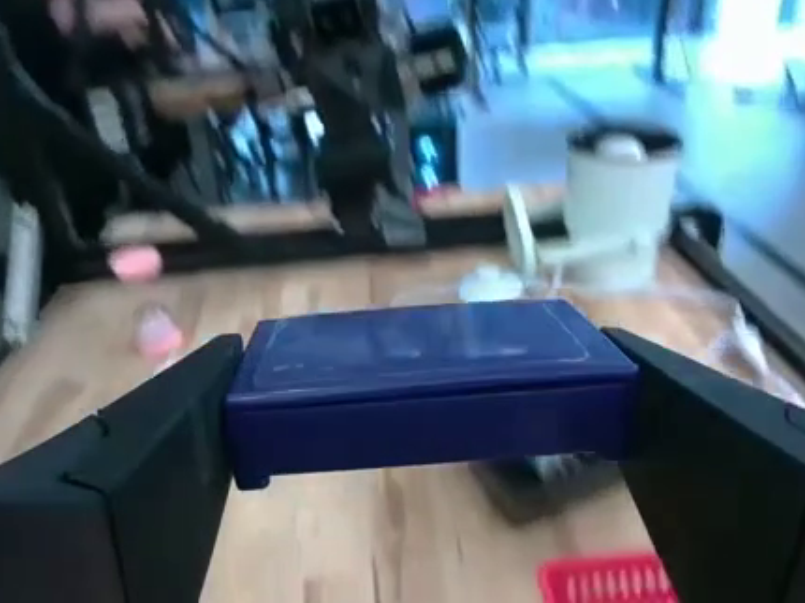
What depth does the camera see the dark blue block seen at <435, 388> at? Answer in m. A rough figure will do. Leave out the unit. 0.09
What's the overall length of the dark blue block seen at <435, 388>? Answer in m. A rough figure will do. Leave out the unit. 0.06
